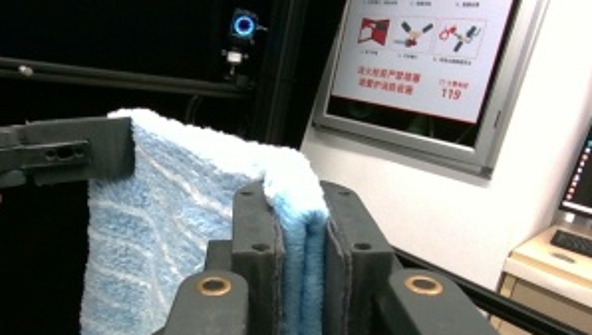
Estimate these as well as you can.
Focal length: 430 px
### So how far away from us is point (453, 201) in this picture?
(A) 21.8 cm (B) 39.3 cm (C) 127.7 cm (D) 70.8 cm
(C) 127.7 cm

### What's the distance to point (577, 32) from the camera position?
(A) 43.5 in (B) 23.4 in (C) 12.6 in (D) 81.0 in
(A) 43.5 in

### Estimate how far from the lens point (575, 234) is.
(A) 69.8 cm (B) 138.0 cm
(B) 138.0 cm

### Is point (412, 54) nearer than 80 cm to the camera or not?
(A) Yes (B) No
(B) No

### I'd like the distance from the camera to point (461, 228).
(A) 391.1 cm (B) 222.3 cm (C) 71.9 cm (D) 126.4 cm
(D) 126.4 cm

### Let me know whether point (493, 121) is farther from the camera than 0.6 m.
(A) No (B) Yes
(B) Yes

